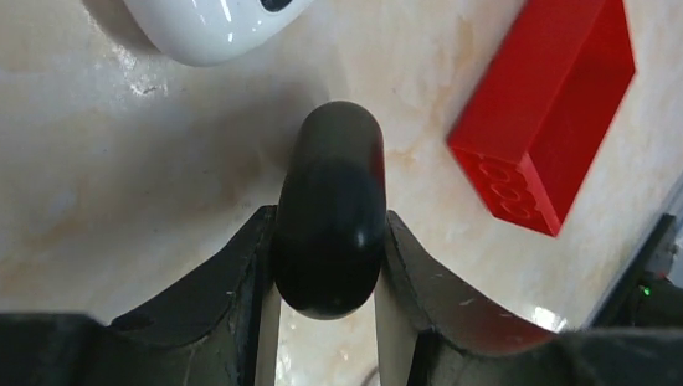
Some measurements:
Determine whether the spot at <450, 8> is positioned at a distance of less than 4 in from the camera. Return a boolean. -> False
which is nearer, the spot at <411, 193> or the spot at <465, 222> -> Pretty sure it's the spot at <411, 193>.
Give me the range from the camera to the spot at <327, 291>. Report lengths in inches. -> That's 4.3 in.
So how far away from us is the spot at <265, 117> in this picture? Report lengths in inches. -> Approximately 6.0 in.
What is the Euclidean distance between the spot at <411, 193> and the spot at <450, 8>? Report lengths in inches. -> It comes to 2.9 in.
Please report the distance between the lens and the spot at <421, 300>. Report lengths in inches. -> 3.4 in from the camera.
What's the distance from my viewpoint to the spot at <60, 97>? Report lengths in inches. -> 4.4 in from the camera.
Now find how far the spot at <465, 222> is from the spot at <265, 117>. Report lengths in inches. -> Just about 5.2 in.
